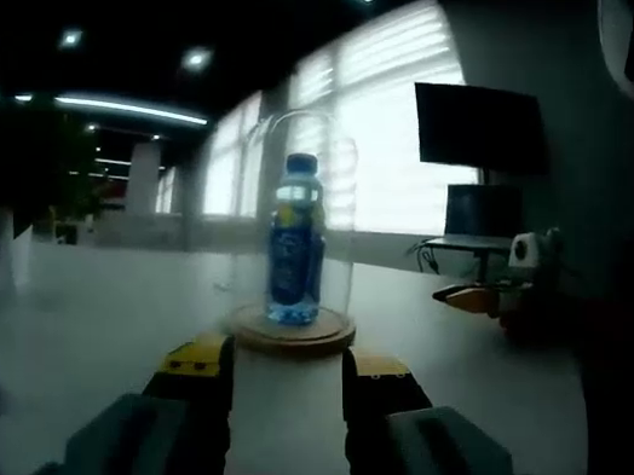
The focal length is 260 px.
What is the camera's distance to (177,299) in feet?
1.275

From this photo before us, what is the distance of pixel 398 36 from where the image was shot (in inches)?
59.13

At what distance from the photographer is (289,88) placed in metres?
2.520

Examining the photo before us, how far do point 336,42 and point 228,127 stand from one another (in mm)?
2330

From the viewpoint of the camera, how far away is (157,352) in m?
0.203

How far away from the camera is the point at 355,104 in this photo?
1.839 m

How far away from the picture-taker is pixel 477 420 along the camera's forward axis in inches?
5.07

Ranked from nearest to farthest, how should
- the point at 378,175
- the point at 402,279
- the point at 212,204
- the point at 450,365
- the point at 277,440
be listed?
the point at 277,440 < the point at 450,365 < the point at 402,279 < the point at 378,175 < the point at 212,204

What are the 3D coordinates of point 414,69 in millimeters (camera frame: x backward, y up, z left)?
(-1422, 1170, -706)

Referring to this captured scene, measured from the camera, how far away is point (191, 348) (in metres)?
0.092

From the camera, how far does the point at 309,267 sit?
0.987ft

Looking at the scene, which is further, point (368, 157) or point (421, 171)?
point (368, 157)

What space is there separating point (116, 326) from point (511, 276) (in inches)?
20.64

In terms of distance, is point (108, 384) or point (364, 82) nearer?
point (108, 384)

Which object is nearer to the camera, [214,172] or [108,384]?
[108,384]

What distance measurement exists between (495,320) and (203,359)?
469mm

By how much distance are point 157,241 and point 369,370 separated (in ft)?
3.652

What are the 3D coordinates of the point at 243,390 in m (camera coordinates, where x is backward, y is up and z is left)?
(-0.175, -0.125, 0.057)

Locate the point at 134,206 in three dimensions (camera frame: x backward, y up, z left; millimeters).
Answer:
(-4063, 611, 3546)

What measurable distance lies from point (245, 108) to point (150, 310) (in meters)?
3.702

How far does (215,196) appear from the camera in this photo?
3.661 m

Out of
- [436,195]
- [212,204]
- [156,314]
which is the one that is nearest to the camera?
[156,314]

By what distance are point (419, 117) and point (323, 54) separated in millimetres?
1897
